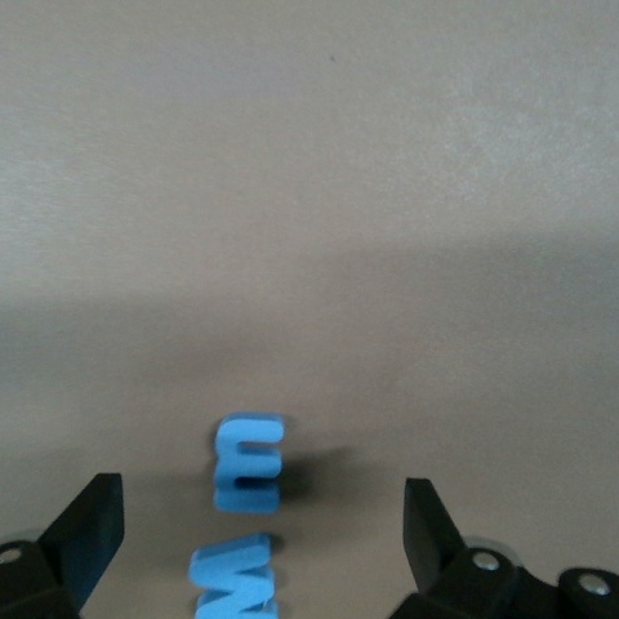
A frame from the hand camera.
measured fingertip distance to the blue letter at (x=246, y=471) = 1.9 centimetres
